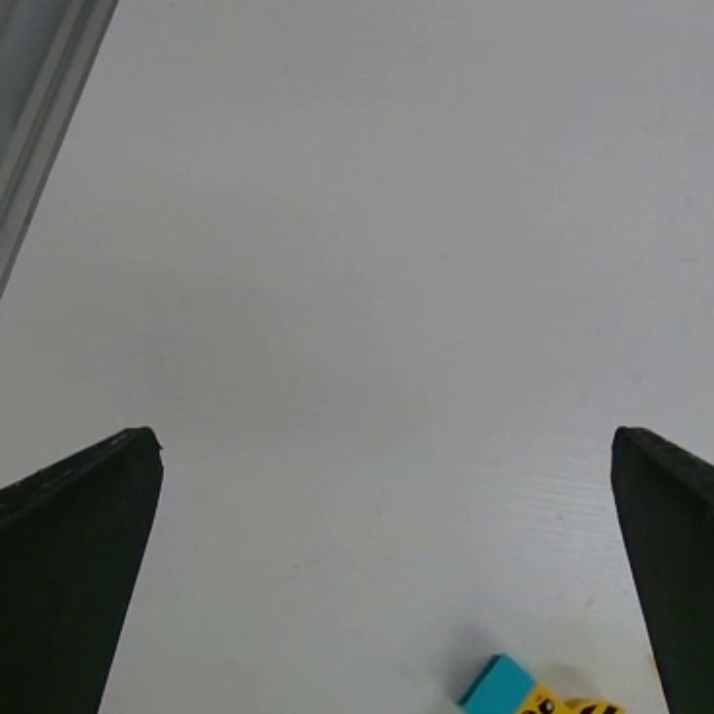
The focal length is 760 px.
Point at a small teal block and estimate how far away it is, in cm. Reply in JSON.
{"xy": [497, 691], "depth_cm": 34.0}
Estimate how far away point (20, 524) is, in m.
0.10
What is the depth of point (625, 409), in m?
0.42
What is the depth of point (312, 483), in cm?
40.2
